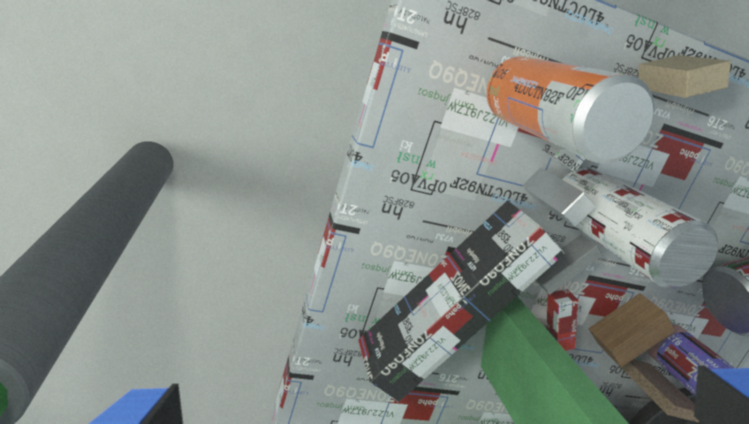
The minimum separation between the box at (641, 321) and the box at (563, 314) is 2.8 cm.
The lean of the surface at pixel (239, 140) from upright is 90 deg.
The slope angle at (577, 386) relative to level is 90 deg.
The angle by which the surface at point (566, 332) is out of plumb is 90 deg.
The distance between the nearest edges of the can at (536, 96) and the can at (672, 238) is 7.1 cm.
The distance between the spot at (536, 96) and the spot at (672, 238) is 13.3 cm.
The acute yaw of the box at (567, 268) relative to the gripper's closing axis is 34 deg.
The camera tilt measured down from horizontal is 65 deg.
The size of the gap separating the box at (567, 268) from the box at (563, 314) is 2.1 cm.
